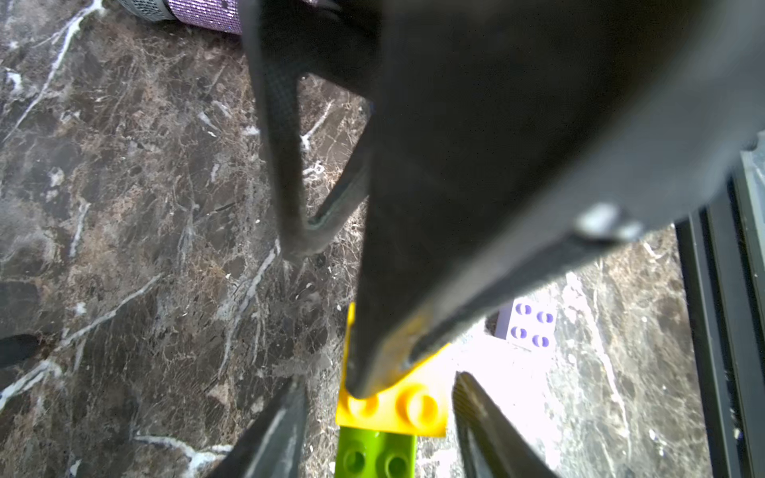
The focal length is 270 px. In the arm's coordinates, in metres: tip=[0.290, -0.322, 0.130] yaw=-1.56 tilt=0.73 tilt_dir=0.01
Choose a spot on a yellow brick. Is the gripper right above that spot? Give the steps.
Yellow brick: pixel (393, 410)
Where the gripper would land: (375, 383)
Gap right in the picture ~ 0.005 m
Gap up in the picture ~ -0.002 m
Picture right, in the arm's axes = (cos(yaw), sin(yaw)) = (cos(-1.56), sin(-1.56)) = (0.011, -1.000)
Picture up, in the arm's axes = (-sin(yaw), cos(yaw)) = (1.000, 0.011)
Move = gap right * picture right + gap up * picture up = 0.005 * (0.011, -1.000) + (-0.002) * (1.000, 0.011) = (-0.002, -0.005) m
Target = tip + move = (0.290, -0.322) + (-0.002, -0.005) = (0.288, -0.327) m
Length of the move = sqrt((-0.002)**2 + (-0.005)**2) = 0.005 m
Lined up (within 0.02 m)? 0.005 < 0.02, so yes
